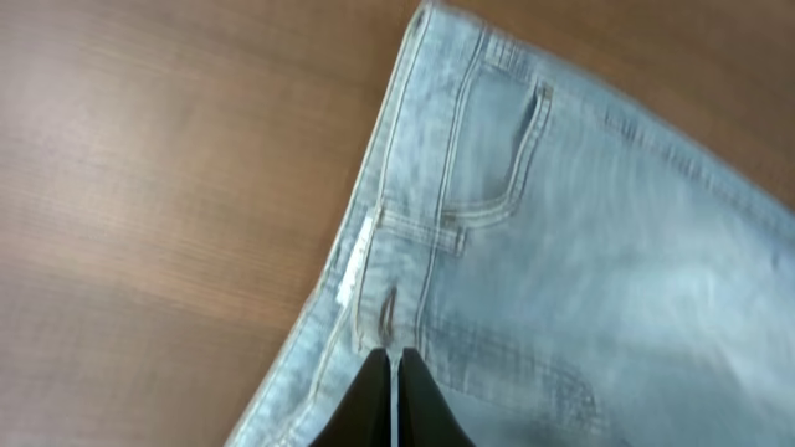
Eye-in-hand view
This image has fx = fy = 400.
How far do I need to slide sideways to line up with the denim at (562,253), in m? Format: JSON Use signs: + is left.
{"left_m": -0.107}
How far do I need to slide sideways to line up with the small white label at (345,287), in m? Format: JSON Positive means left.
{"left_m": 0.029}
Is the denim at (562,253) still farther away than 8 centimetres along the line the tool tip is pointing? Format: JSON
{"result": true}
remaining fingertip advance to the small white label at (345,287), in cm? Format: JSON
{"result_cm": 11.5}
